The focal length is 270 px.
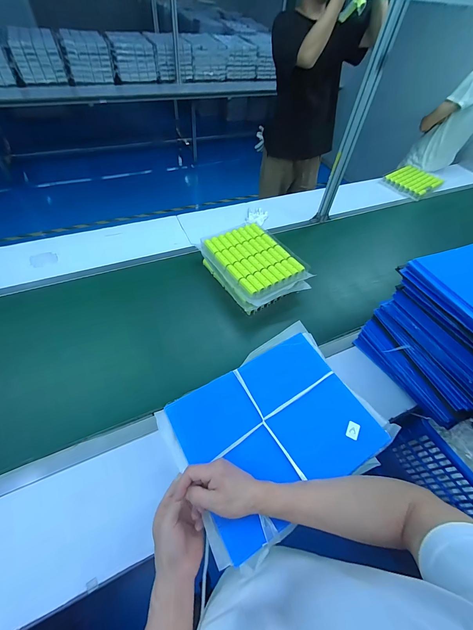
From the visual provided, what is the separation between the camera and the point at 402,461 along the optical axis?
963 millimetres

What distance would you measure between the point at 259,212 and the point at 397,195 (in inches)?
36.24

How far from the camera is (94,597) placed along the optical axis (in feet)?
3.368

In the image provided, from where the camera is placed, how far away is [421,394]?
30.76 inches

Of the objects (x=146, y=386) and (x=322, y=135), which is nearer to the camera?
(x=146, y=386)

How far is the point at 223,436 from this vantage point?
53.6cm

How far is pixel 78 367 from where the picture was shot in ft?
3.006

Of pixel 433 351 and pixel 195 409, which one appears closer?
pixel 195 409

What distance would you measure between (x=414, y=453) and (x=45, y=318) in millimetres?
1294

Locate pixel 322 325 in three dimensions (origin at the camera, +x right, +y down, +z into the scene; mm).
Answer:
(341, 41, 1063)

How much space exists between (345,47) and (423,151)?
35.89 inches

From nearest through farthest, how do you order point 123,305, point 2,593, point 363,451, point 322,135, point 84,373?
1. point 363,451
2. point 2,593
3. point 84,373
4. point 123,305
5. point 322,135

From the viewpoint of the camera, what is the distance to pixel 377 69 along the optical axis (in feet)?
3.101

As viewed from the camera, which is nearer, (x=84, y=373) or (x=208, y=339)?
(x=84, y=373)

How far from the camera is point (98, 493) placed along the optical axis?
2.343ft

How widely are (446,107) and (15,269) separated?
2.494 m

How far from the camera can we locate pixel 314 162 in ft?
5.822

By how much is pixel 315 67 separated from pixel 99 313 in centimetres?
149.5

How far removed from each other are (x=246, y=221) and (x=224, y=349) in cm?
68.1

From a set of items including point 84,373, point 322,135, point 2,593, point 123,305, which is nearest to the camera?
point 2,593

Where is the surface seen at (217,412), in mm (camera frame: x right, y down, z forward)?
(-40, 199, 550)

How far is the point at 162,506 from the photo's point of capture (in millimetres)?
435

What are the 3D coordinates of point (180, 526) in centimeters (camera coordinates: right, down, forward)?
(-8.4, 31.8, 40.4)
